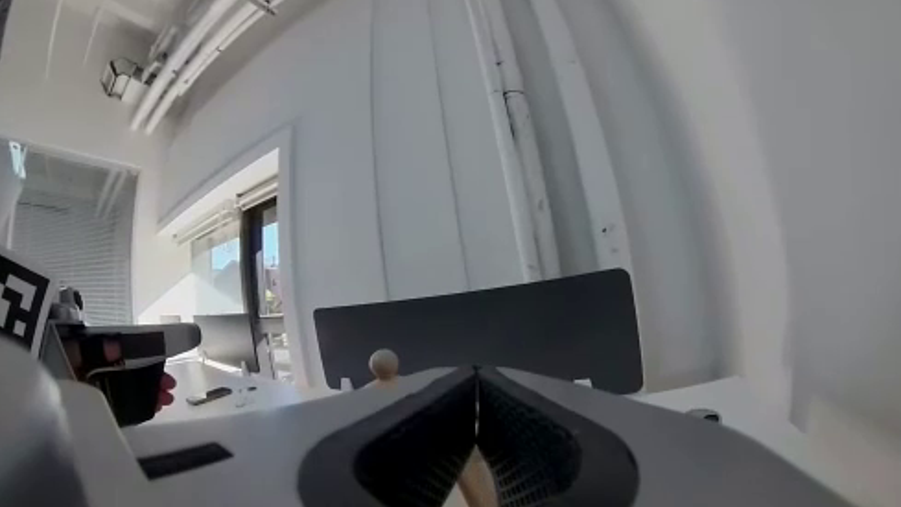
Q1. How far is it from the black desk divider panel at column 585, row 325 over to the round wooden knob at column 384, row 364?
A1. approx. 38.4 centimetres

